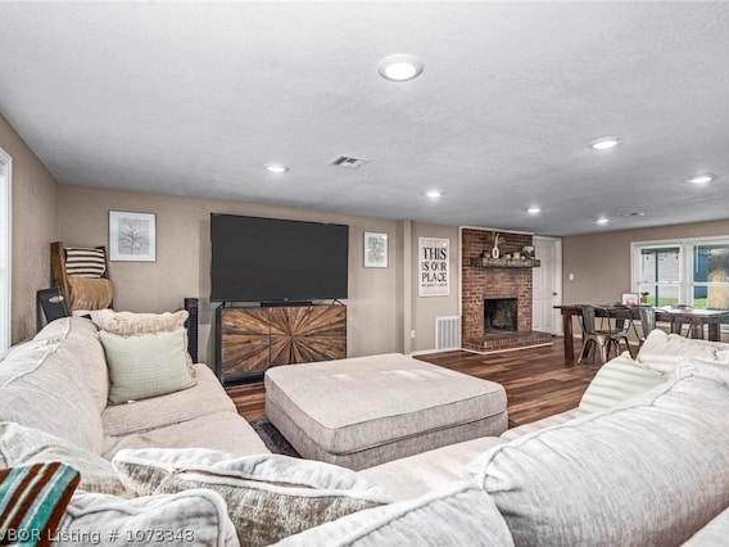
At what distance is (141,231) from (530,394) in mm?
4469

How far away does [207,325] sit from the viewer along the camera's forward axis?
179 inches

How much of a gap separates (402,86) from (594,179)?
2484 mm

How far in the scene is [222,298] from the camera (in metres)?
4.36

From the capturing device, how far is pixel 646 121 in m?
2.11

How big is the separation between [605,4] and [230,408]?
7.97 ft

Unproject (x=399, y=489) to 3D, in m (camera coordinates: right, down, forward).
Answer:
(0.12, 0.72, 1.25)

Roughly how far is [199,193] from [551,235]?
673cm

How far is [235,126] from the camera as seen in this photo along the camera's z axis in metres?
2.28

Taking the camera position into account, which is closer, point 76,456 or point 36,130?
point 76,456

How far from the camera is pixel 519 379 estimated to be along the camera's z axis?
14.4 feet

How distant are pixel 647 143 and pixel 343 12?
7.49 ft

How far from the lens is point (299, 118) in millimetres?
2166

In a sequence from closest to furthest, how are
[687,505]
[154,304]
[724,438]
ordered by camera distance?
[687,505] → [724,438] → [154,304]

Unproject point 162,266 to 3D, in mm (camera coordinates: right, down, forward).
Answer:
(-2251, -77, 4277)

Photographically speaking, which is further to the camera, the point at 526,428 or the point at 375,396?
the point at 375,396

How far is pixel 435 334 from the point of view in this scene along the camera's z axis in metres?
6.19

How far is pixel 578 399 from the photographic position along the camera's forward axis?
143 inches

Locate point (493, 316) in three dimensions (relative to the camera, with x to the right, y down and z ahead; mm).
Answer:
(2530, 844, 7282)

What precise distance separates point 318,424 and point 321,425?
0.03m

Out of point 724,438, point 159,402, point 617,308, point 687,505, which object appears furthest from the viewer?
point 617,308

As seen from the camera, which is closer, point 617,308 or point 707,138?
point 707,138

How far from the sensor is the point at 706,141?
95.4 inches
